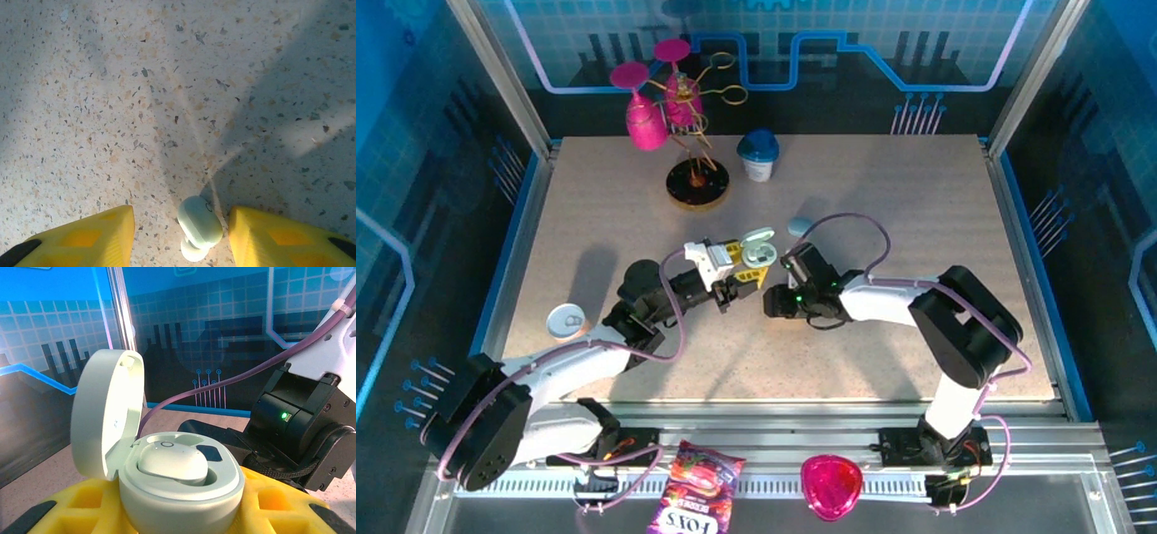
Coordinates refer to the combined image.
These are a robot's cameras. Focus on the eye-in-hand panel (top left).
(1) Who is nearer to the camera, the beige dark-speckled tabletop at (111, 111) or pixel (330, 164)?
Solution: pixel (330, 164)
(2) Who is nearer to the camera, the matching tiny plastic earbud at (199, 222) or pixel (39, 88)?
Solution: the matching tiny plastic earbud at (199, 222)
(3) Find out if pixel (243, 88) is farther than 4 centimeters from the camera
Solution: yes
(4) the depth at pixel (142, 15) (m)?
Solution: approx. 0.109 meters
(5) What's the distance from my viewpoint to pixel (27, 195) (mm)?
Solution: approx. 155 millimeters
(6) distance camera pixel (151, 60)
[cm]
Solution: approx. 10.8 centimeters
